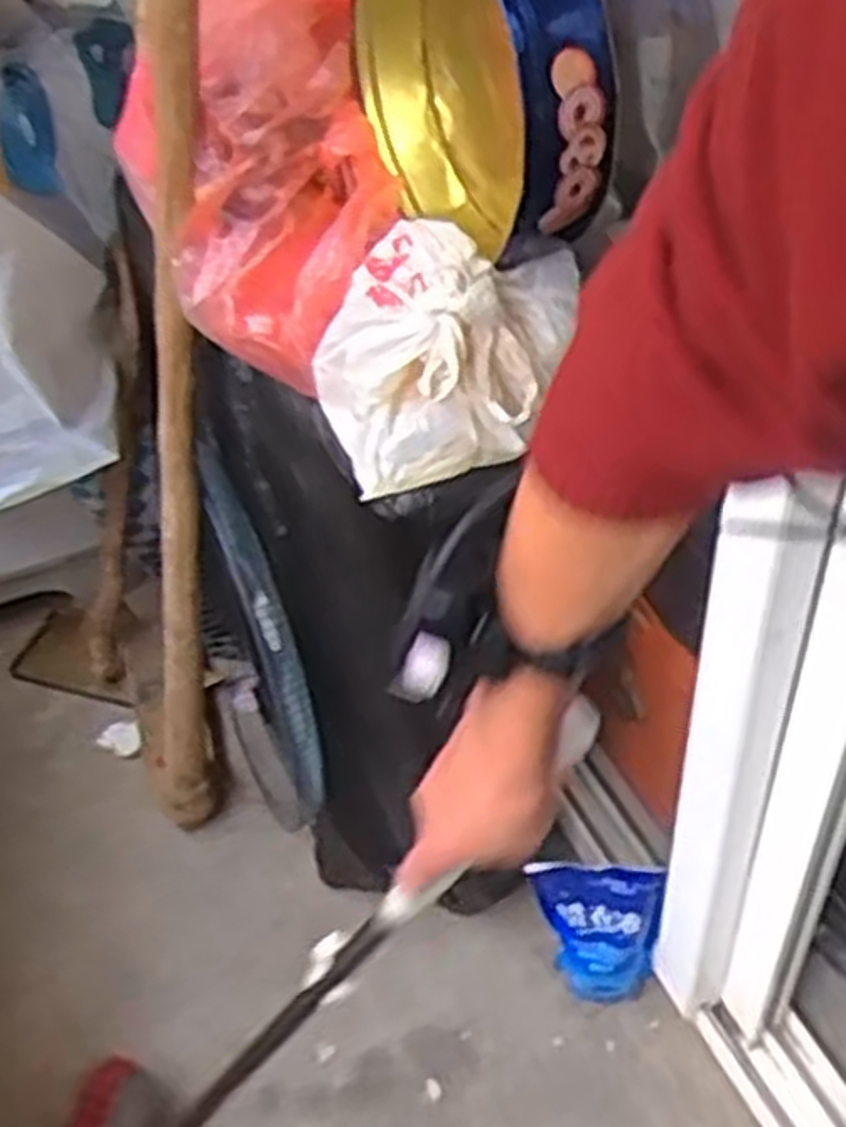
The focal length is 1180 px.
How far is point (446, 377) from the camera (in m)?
0.769
